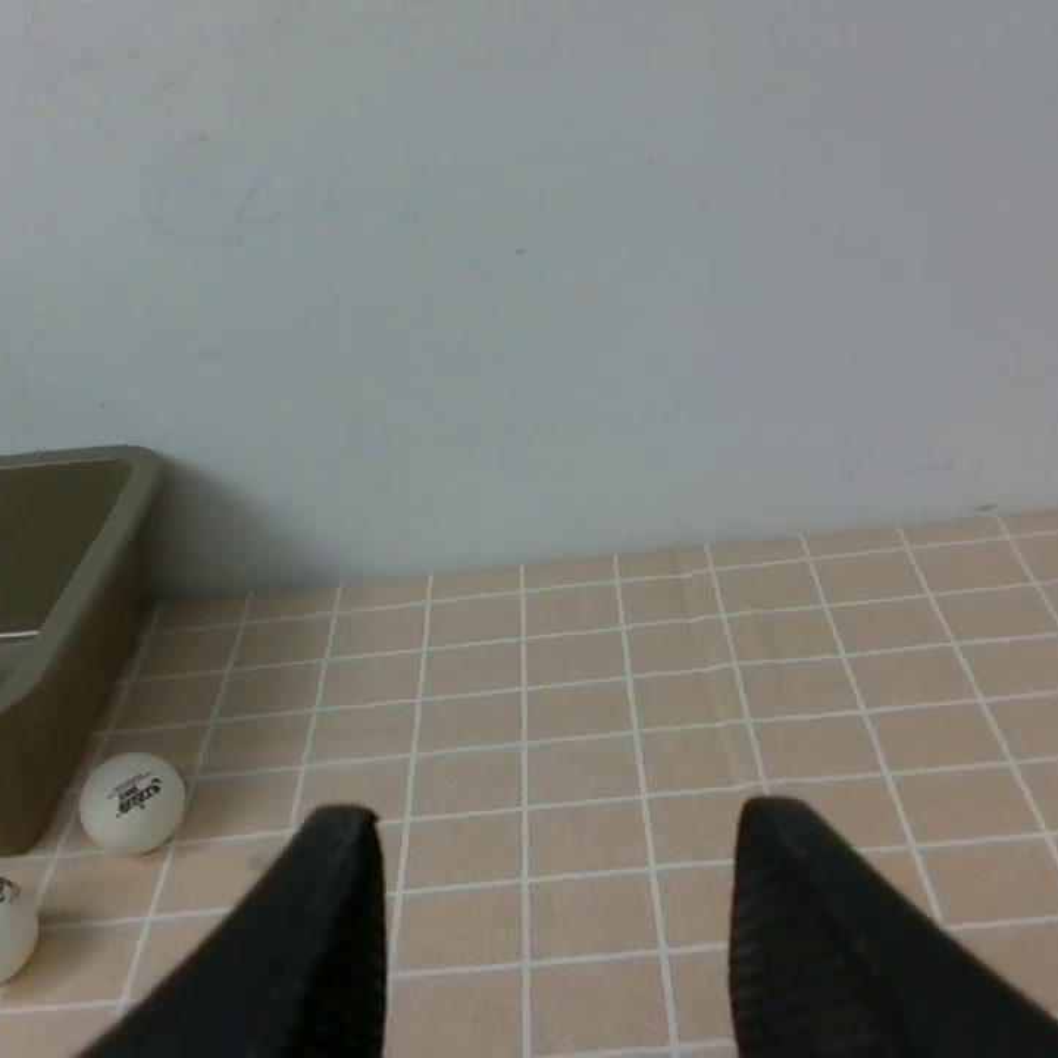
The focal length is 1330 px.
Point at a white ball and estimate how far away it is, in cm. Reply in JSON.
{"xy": [131, 805], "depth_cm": 51.7}
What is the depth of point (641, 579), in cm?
66.5
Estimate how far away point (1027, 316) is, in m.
0.618
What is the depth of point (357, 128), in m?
0.572
